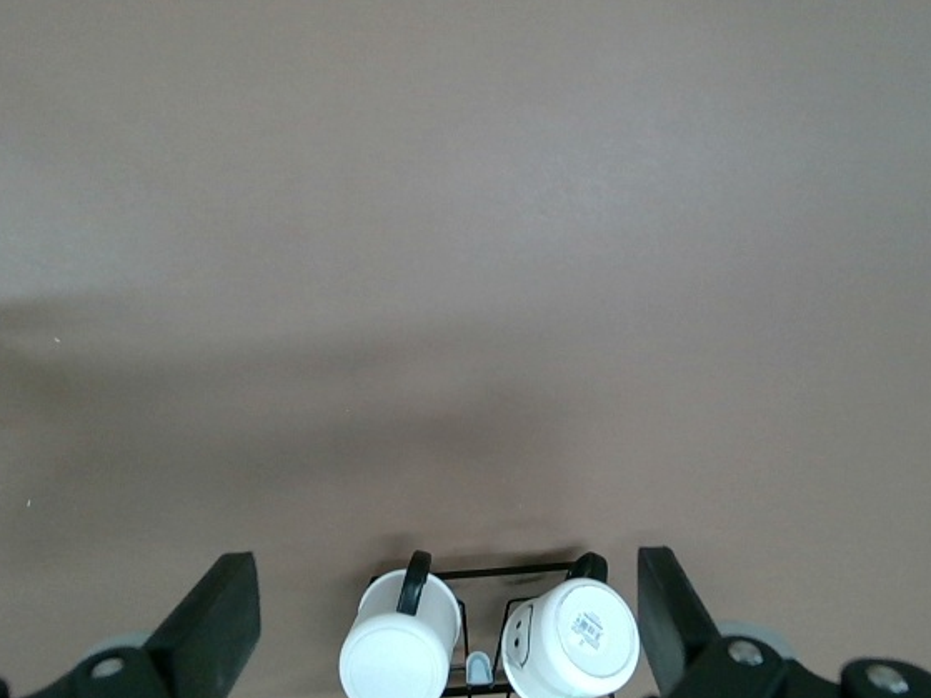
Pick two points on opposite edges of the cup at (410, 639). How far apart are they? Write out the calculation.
True size ≈ 8.0 cm
Edges: (357, 618), (450, 655)
Size in the image = √((450 - 357)² + (655 - 618)²) = 100 px
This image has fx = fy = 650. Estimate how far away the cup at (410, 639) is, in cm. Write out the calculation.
Distance = focal length · true size / size in the image = 650 · 8.0 / 100 = 52.0 cm
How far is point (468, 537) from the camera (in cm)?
64.7
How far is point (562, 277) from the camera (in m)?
0.61
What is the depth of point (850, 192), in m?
0.59
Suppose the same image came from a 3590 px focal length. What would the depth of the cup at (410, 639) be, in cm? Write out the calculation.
Distance = focal length · true size / size in the image = 3590 · 8.0 / 100 = 287.2 cm
